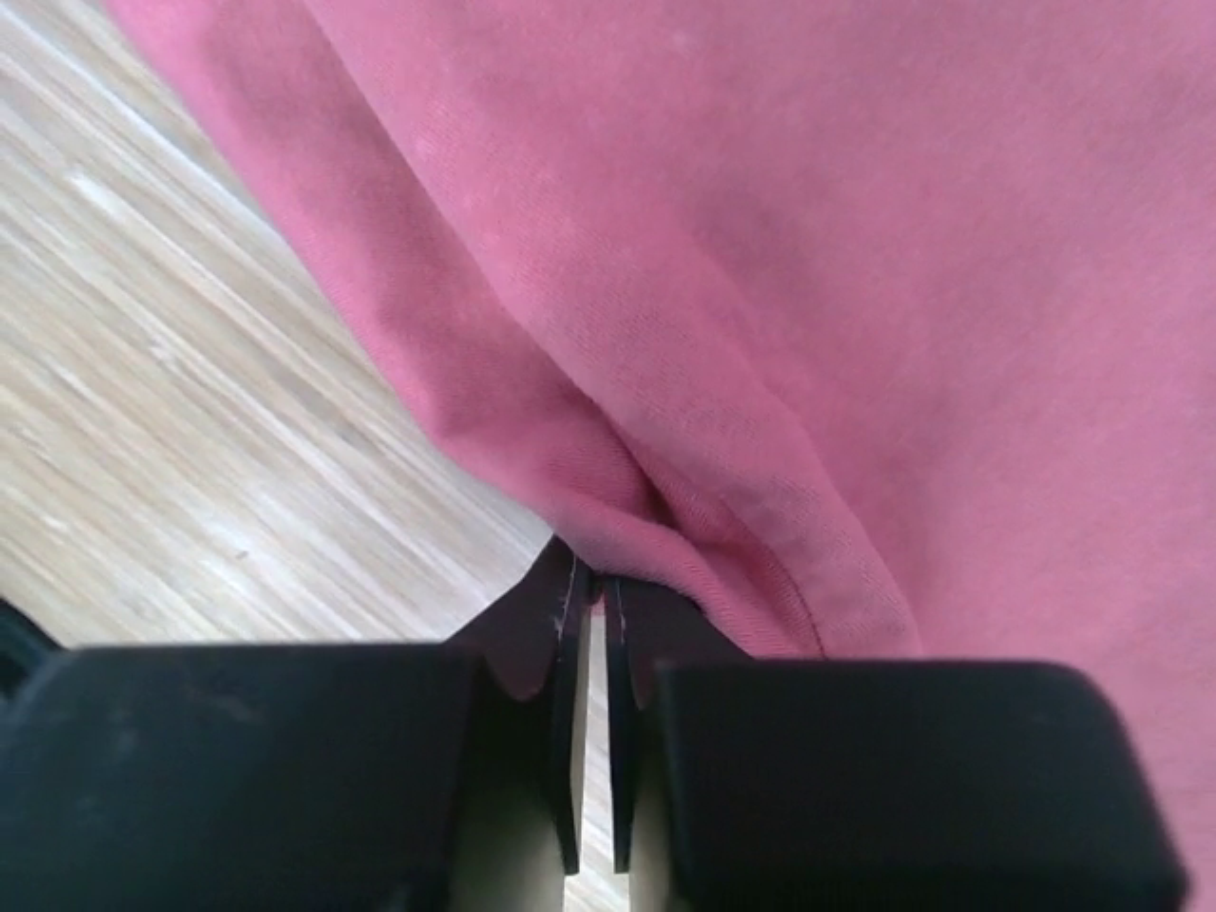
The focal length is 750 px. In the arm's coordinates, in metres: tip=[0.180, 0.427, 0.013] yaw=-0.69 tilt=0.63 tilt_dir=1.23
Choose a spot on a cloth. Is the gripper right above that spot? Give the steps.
Cloth: pixel (817, 303)
Spot straight below the gripper: (600, 540)
Offset right in the picture ≈ 0.039 m
Offset up in the picture ≈ 0.049 m
Picture right, in the arm's axes = (cos(yaw), sin(yaw)) = (cos(-0.69), sin(-0.69)) = (0.771, -0.637)
Picture up, in the arm's axes = (-sin(yaw), cos(yaw)) = (0.637, 0.771)
Move = offset right × picture right + offset up × picture up = 0.039 × (0.771, -0.637) + 0.049 × (0.637, 0.771) = (0.061, 0.013) m
Goal = tip + move = (0.180, 0.427) + (0.061, 0.013) = (0.241, 0.440) m
Distance to move = √(0.061² + 0.013²) = 0.062 m
Lined up (within 0.02 m)? 0.062 ≥ 0.02, so no
